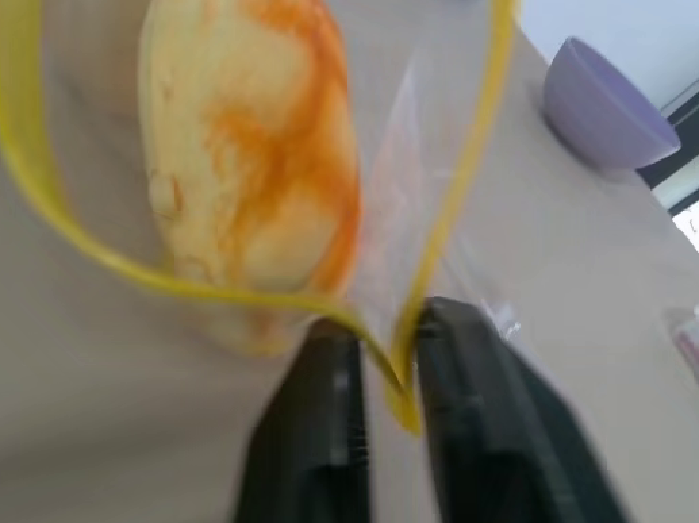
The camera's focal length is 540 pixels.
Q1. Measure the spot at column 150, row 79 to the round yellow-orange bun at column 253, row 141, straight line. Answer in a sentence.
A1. They're about 0.9 inches apart.

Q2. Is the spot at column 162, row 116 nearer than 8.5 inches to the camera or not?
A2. Yes.

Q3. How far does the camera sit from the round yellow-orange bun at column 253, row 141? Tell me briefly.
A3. Close to 3.8 inches.

